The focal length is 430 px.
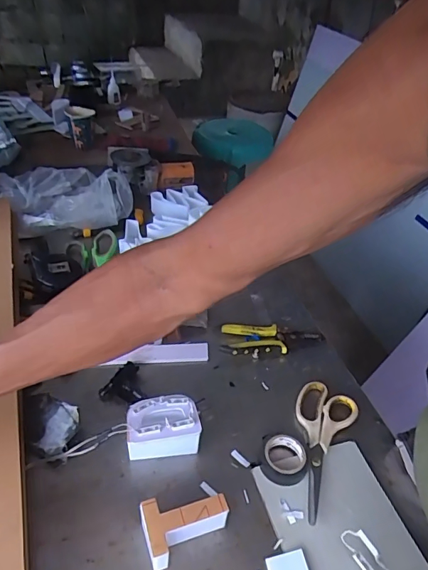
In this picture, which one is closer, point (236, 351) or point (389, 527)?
point (389, 527)

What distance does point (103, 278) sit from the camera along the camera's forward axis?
37.2 centimetres

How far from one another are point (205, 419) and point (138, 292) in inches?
10.09

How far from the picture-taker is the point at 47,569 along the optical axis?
415 millimetres

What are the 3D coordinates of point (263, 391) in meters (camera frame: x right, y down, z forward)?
(0.069, 0.149, 0.600)

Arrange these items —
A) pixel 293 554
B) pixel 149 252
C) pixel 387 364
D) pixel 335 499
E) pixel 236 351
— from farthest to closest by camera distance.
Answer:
pixel 387 364 → pixel 236 351 → pixel 335 499 → pixel 293 554 → pixel 149 252

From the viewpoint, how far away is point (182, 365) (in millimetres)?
622

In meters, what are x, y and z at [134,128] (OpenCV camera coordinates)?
(-0.234, -0.458, 1.246)

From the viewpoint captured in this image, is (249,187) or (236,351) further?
(236,351)

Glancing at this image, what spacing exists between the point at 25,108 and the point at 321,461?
124.3 cm

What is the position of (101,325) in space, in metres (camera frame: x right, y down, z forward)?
(-0.098, 0.036, 0.372)

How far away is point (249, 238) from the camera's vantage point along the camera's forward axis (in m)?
0.300

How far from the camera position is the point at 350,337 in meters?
1.567

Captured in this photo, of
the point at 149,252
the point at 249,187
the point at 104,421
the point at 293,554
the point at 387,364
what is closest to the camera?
the point at 249,187

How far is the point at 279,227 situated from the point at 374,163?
71mm

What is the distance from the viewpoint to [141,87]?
1474 millimetres

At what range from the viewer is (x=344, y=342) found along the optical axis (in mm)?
1563

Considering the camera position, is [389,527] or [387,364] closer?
[389,527]

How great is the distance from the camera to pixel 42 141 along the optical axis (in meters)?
1.120

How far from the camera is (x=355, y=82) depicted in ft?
0.766

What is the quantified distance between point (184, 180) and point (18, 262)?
43.9 centimetres

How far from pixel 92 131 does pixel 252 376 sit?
0.798m

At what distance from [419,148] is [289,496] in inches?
15.97
